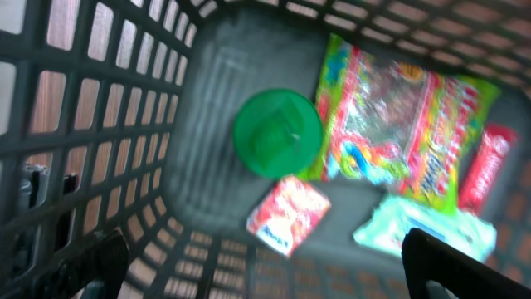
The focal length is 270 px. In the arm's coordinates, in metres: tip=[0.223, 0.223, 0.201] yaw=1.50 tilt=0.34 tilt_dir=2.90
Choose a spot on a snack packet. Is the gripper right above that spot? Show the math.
Snack packet: at (288, 214)
Going straight down, the gripper lands at: (256, 178)
Error right in the image ≈ 0.032 m
Error up in the image ≈ -0.048 m
Image right, in the arm's axes = (cos(yaw), sin(yaw)) = (cos(1.50), sin(1.50)) = (0.071, 0.997)
Image up, in the arm's axes = (-sin(yaw), cos(yaw)) = (-0.997, 0.071)
Move = error right · image right + error up · image up = 0.032 · (0.071, 0.997) + (-0.048) · (-0.997, 0.071) = (0.050, 0.028) m
Goal = tip + move = (0.223, 0.223) + (0.050, 0.028) = (0.273, 0.251) m
Distance to move = √(0.050² + 0.028²) = 0.057 m
Lined up (within 0.02 m)? 0.057 ≥ 0.02, so no
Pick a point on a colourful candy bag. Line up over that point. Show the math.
Colourful candy bag: at (399, 109)
Going straight down, the gripper lands at: (256, 178)
Error right in the image ≈ 0.135 m
Error up in the image ≈ 0.054 m
Image right, in the arm's axes = (cos(yaw), sin(yaw)) = (cos(1.50), sin(1.50)) = (0.071, 0.997)
Image up, in the arm's axes = (-sin(yaw), cos(yaw)) = (-0.997, 0.071)
Move = error right · image right + error up · image up = 0.135 · (0.071, 0.997) + 0.054 · (-0.997, 0.071) = (-0.044, 0.138) m
Goal = tip + move = (0.223, 0.223) + (-0.044, 0.138) = (0.179, 0.361) m
Distance to move = √((-0.044)² + 0.138²) = 0.145 m
Lined up already (within 0.02 m)? 0.145 ≥ 0.02, so no
